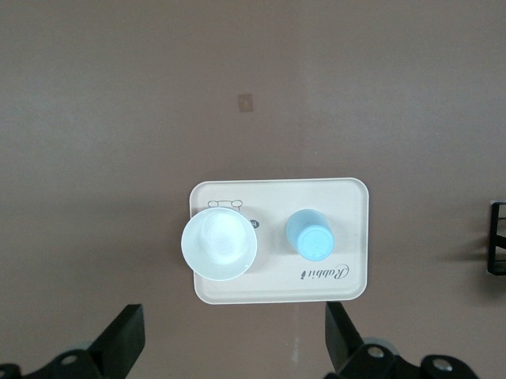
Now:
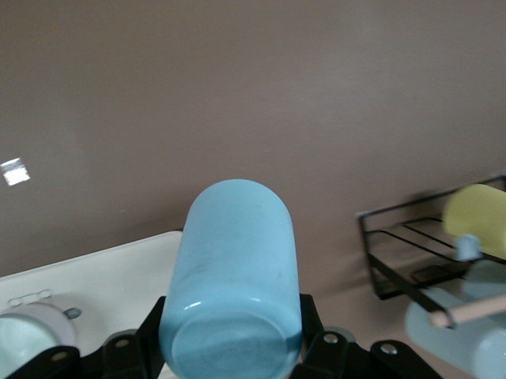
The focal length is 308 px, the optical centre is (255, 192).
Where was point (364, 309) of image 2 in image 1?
[476, 280]
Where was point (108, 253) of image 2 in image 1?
[296, 183]
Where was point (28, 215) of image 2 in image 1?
[245, 138]
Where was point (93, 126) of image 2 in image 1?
[315, 82]
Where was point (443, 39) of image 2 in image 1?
out of view
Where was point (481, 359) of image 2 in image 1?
out of view
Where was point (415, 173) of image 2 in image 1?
out of view
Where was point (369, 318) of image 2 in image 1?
[477, 289]
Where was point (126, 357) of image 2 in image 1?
on the gripper
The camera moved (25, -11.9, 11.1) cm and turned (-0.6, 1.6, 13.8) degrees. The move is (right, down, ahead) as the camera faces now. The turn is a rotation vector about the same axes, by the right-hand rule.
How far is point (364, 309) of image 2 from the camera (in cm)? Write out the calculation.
In image 1: (476, 280)
Lens distortion: small
With the camera's turn undone = (476, 280) rotated by (0.6, -1.6, -13.8) degrees = (477, 222)
Disparity in x = 477 - 364 = 113 px
Pixels from centre = 477 - 255 = 222 px
Depth = (focal length · move right - pixels from centre · move ahead) / disparity = (308 · 25 - 222 · 11.1) / 113 = (7700 - 2464.2) / 113 = 5235.8 / 113 = 46.3 cm
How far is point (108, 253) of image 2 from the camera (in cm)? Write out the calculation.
In image 1: (296, 183)
Lens distortion: small
With the camera's turn undone = (296, 183) rotated by (0.6, -1.6, -13.8) degrees = (284, 171)
Disparity in x = 284 - 108 = 176 px
Pixels from centre = 284 - 255 = 29 px
Depth = (focal length · move right - pixels from centre · move ahead) / disparity = (308 · 25 - 29 · 11.1) / 176 = (7700 - 321.9) / 176 = 7378.1 / 176 = 41.9 cm
